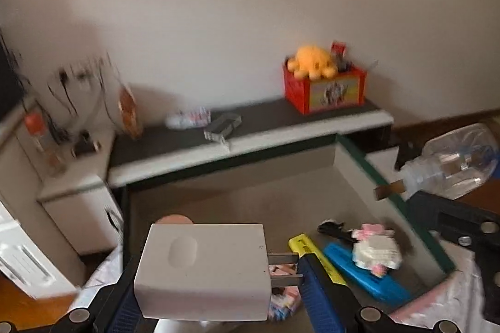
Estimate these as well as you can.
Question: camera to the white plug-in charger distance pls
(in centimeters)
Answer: about 9.5 centimetres

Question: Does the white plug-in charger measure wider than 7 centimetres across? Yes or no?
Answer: no

